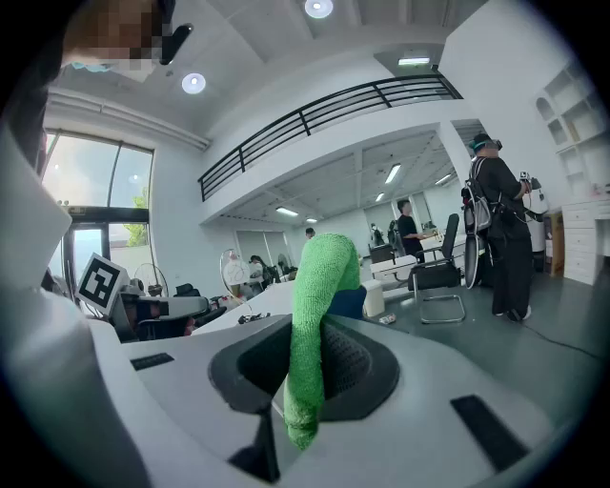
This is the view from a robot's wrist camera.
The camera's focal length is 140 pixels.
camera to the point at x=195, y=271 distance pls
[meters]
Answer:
2.793 m
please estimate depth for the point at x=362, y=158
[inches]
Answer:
110.1 in
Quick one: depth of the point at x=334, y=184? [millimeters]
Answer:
3842 mm
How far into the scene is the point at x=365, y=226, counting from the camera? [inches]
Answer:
219.0 in
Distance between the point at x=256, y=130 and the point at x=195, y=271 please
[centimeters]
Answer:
351.7 cm
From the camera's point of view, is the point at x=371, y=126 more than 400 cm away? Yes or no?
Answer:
no
